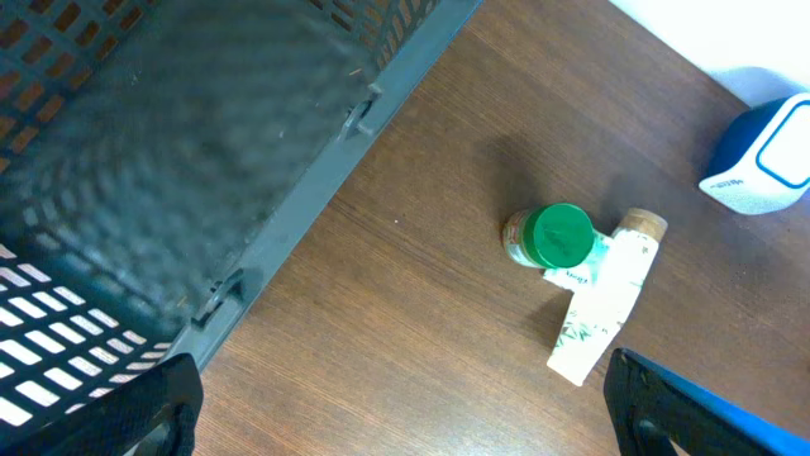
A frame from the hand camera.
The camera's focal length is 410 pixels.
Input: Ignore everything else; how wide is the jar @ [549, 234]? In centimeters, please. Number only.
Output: 6.1
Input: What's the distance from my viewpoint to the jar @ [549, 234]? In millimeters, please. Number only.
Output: 406
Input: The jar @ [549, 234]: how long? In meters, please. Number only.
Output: 0.095
